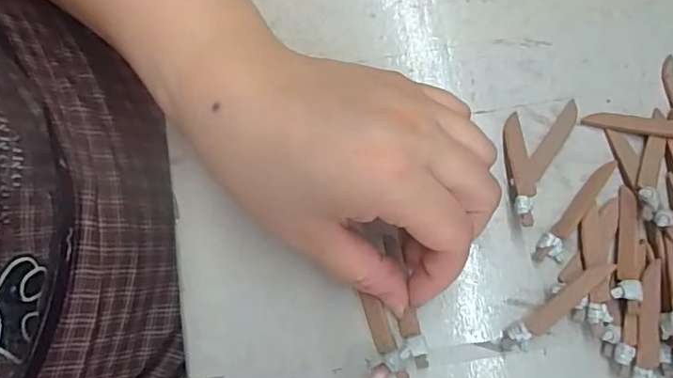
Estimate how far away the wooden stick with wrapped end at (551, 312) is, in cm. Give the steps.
Opposite edges: (502, 347), (614, 264)
True size: about 6.1 cm
Size in pixels = sqrt((614 - 502)^2 + (347 - 264)^2) = 139 px
Focal length: about 530 px
Distance = focal length * true size / size in pixels = 530 * 6.1 / 139 = 23.3 cm
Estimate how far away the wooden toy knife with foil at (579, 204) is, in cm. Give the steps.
Opposite edges: (611, 160), (541, 261)
True size: about 5.7 cm
Size in pixels = sqrt((611 - 541)^2 + (261 - 160)^2) = 123 px
Distance = focal length * true size / size in pixels = 530 * 5.7 / 123 = 24.6 cm
